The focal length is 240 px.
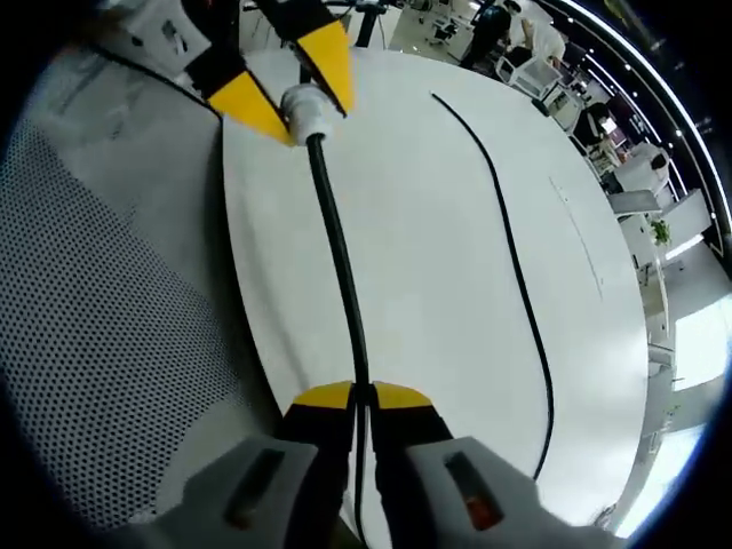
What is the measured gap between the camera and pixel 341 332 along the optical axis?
0.184 metres

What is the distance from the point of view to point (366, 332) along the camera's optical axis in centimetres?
18.8

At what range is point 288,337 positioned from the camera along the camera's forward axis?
17.3 centimetres

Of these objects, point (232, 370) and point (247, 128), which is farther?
point (247, 128)

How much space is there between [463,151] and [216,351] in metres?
0.382

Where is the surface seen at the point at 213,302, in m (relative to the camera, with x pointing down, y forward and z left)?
(0.020, 0.170, 0.126)

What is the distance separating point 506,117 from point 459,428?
0.625m

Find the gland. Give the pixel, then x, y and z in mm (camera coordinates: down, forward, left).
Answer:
(303, 110), at (-73, 84, 27)

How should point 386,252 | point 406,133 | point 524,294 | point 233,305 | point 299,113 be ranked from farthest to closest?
point 406,133
point 524,294
point 386,252
point 233,305
point 299,113

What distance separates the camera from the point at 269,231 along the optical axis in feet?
0.636

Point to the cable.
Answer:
(337, 252)

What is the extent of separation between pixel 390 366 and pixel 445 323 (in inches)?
2.54

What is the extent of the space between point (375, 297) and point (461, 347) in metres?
0.093

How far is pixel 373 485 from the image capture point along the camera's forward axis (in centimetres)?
14.7

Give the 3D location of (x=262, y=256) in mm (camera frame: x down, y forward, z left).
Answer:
(-18, 186, 86)

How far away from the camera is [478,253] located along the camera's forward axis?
243 millimetres

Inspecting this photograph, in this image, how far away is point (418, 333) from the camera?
198 millimetres

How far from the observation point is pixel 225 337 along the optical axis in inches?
6.52

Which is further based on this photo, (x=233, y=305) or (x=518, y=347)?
(x=518, y=347)
